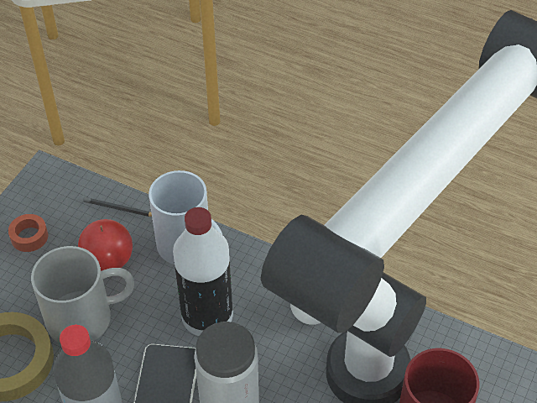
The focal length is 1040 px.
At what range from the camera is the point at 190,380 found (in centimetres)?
125.5

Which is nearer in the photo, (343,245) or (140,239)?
(343,245)

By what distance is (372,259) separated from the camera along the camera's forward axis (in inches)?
35.76

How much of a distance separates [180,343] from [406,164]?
0.44 metres

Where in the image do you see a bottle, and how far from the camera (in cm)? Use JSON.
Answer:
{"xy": [202, 273], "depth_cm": 119.5}

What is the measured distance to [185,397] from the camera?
124.1 cm

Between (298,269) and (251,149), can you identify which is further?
(251,149)

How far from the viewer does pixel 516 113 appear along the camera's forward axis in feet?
8.42

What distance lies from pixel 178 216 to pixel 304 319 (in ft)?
0.66

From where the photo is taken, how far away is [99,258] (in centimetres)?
132.1

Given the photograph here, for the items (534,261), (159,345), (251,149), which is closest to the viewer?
(159,345)

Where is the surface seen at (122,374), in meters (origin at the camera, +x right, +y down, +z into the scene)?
(-0.178, 0.211, 1.270)

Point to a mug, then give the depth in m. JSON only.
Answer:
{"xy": [71, 282], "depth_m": 1.325}

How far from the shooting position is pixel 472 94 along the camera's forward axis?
1.07 meters

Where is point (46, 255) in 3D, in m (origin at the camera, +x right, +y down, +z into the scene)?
(-0.269, 0.066, 1.263)

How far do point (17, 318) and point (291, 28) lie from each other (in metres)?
1.64

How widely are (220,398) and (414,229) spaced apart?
1.27 m

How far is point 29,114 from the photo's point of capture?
2577mm

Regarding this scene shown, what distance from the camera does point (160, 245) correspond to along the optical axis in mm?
1358
